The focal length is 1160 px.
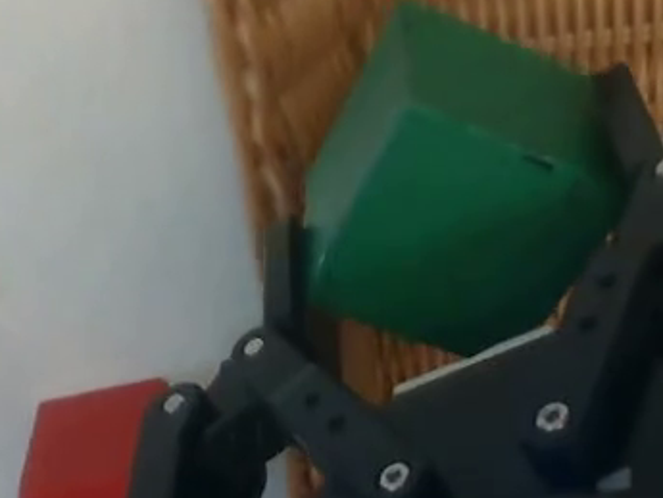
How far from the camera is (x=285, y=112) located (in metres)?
0.316

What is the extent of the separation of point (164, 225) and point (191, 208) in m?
0.012

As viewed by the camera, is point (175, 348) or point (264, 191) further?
point (175, 348)

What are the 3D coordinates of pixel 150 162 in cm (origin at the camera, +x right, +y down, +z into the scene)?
(-5.9, -2.8, 38.2)

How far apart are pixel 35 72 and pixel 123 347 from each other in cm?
10.6

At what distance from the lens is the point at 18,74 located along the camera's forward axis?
36.5 centimetres

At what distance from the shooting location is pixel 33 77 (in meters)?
0.366

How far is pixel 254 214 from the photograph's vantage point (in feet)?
1.066

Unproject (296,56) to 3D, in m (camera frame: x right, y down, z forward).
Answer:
(-0.009, -0.052, 0.321)

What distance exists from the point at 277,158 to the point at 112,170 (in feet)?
0.289

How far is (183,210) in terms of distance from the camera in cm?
39.2

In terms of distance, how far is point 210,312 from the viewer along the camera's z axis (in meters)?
0.414

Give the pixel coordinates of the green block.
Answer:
[448,187]

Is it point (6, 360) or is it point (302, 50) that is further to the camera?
point (6, 360)

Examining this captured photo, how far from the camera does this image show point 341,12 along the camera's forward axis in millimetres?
342

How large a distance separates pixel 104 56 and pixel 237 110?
7.4 cm

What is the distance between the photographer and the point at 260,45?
30.1 centimetres

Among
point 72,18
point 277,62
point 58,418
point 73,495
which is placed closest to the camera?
point 277,62
